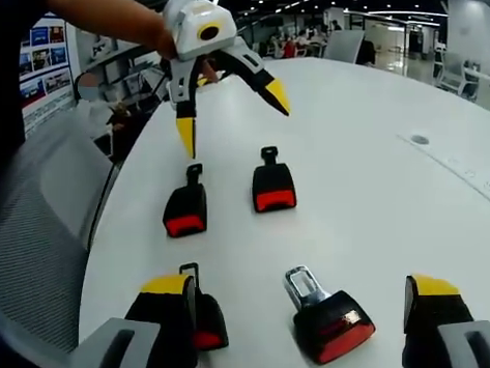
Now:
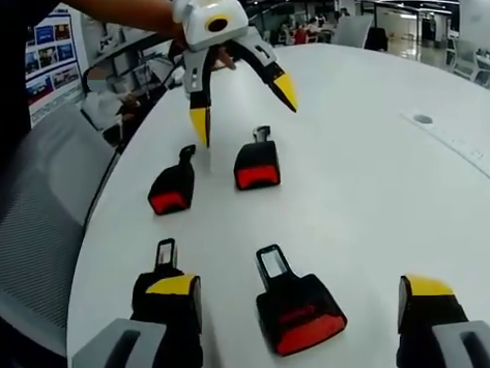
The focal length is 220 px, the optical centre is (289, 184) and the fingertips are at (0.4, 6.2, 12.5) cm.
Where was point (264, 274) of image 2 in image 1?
[296, 294]
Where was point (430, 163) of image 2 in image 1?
[429, 183]
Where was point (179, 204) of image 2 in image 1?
[197, 227]
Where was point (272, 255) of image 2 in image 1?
[301, 276]
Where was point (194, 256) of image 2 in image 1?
[217, 278]
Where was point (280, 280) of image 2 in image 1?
[311, 299]
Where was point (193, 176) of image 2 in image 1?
[205, 197]
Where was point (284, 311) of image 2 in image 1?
[321, 326]
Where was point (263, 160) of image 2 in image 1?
[279, 183]
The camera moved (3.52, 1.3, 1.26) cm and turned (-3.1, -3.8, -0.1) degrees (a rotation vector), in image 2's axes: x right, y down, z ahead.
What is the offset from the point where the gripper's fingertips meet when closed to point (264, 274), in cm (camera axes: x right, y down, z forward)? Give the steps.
Same point in image 1: (296, 294)
Lens distortion: large, but it mostly cancels out here
With the camera's turn undone = (296, 294) rotated by (3.1, 3.8, 0.1) degrees = (310, 280)
Parallax in x = 310 - 264 = 46 px
Pixels from centre = 310 - 289 = 21 px
Depth = (focal length * move right - pixels from centre * move ahead) / parallax = (220 * 3.52 - 21 * 1.26) / 46 = (774.4 - 26.46) / 46 = 747.94 / 46 = 16.3 cm
Right of the camera ~ -2.0 cm
Down from the camera ~ 7.1 cm
From the fingertips = (right, down, depth) - fingertips = (-2.0, 7.1, 16.3) - (0.4, 6.2, 12.5) = (-2.4, 0.9, 3.8) cm
Would the fingertips close on that exact spot? no
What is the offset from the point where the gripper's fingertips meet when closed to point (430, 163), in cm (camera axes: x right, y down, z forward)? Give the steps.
Same point in image 1: (429, 183)
Lens distortion: too large to triangulate
Depth by eye ~ 26.0 cm
Right of the camera ~ 19.5 cm
Down from the camera ~ -2.9 cm
From the fingertips = (right, down, depth) - fingertips = (19.5, -2.9, 26.0) - (0.4, 6.2, 12.5) = (19.1, -9.1, 13.5) cm
Would the fingertips close on that exact spot? no
